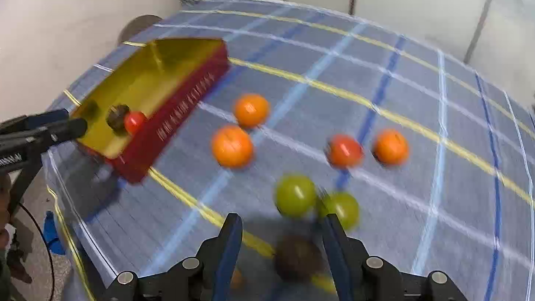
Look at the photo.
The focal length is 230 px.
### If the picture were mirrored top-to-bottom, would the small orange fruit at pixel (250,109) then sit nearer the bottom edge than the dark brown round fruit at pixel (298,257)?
yes

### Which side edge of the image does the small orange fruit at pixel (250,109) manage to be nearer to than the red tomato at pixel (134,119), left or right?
right

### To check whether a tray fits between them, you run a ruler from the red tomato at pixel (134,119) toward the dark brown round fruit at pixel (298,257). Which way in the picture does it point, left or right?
right

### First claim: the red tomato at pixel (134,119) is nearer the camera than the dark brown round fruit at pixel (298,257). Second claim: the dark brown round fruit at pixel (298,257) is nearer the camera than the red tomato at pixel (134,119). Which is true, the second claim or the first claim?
the second claim

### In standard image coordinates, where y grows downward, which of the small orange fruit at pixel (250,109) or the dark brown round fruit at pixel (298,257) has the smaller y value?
the small orange fruit

